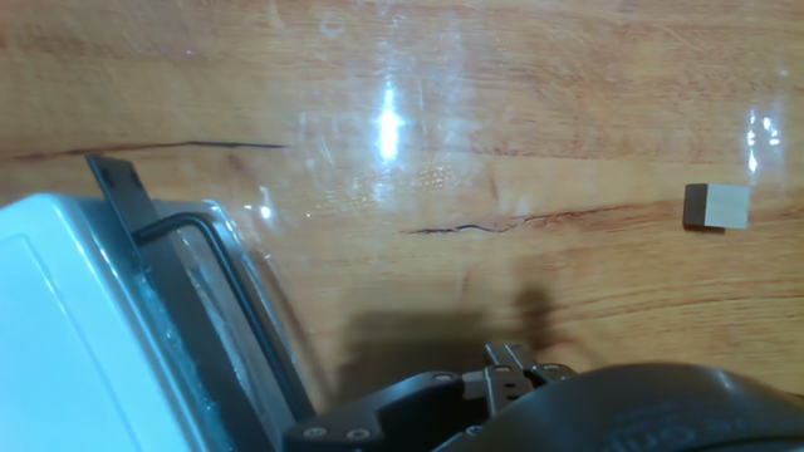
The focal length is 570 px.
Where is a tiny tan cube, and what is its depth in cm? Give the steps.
Position in the image: (716, 202)
Endpoints: (714, 228), (718, 185)
Size in pixels = √((718 − 714)² + (228 − 185)²) = 43 px
Actual size ≈ 2.9 cm
Depth = focal length × actual size ÷ size in pixels = 570 × 2.9 ÷ 43 = 38.4 cm
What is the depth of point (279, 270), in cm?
40.4
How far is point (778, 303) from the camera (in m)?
0.423
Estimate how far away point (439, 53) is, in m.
0.403
